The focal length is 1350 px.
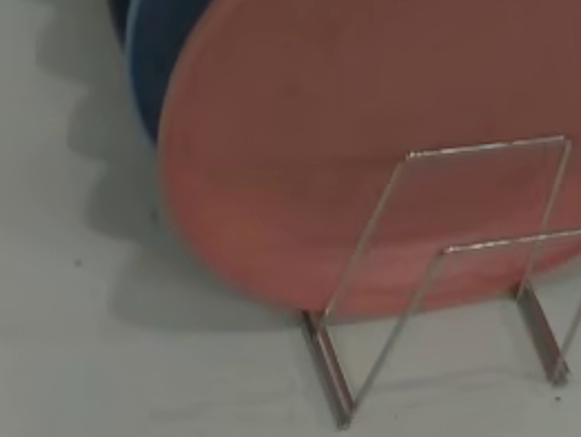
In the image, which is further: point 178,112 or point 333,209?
point 333,209

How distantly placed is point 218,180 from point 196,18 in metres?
0.06

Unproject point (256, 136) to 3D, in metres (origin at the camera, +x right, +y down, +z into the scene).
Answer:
(-0.010, -0.025, 0.430)

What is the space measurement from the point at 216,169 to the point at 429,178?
3.18 inches

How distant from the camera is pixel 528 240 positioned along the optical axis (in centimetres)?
49.7

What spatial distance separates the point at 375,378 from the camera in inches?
19.24

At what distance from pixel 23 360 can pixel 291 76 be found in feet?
0.47

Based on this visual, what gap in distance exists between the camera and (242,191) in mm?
448

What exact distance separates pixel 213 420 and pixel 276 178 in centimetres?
8.8

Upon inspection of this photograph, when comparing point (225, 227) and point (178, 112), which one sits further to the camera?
point (225, 227)

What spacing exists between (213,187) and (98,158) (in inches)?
4.01

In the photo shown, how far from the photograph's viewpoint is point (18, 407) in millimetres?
465

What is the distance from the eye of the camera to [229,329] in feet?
1.61

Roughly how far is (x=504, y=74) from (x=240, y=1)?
0.11m

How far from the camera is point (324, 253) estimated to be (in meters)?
0.48

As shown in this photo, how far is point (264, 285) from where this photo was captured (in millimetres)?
470

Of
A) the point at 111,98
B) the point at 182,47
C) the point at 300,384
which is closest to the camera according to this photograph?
the point at 182,47

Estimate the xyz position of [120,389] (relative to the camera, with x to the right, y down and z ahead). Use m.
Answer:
(-0.058, 0.059, 0.473)

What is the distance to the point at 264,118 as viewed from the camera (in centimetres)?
42.5

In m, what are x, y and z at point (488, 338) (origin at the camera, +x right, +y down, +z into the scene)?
(0.074, 0.045, 0.505)

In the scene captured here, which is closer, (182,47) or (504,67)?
(182,47)

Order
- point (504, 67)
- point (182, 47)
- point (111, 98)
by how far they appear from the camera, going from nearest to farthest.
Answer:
point (182, 47), point (504, 67), point (111, 98)

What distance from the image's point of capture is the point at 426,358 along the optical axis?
1.629 feet
